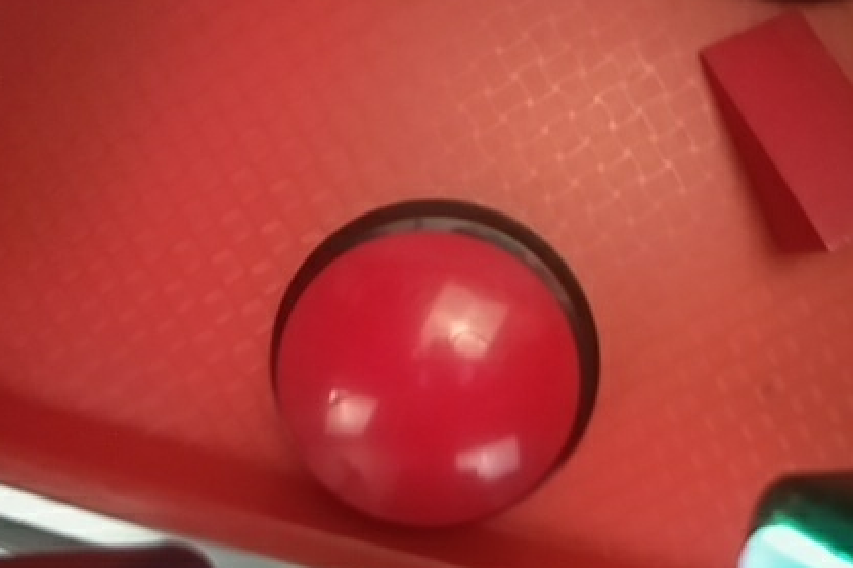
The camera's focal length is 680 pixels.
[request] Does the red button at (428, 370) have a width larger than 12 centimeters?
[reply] no
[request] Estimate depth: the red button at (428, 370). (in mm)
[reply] About 146 millimeters.
